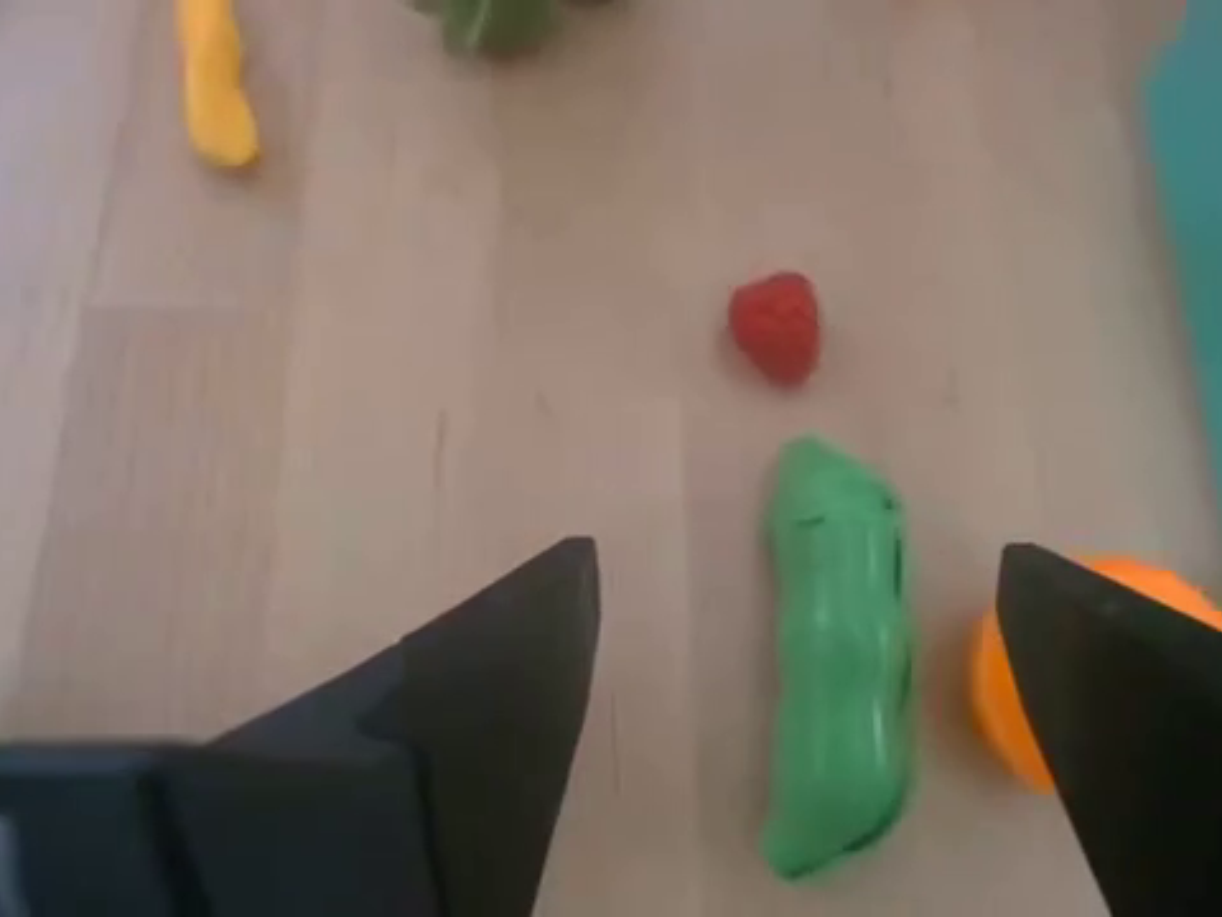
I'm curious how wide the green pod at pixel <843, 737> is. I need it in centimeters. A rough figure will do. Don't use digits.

three centimetres

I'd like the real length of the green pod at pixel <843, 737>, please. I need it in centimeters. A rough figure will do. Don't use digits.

nine centimetres

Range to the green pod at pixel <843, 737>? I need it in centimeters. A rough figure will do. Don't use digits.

sixteen centimetres

